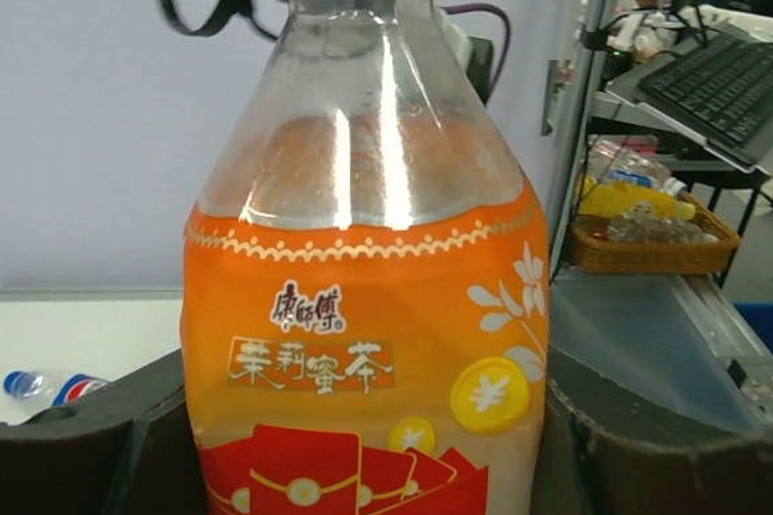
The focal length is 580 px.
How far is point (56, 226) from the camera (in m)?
0.90
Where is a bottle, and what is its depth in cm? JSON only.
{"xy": [362, 316], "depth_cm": 7.9}
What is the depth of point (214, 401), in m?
0.08
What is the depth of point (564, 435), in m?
0.03
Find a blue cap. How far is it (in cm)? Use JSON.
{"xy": [11, 383], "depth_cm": 71.7}
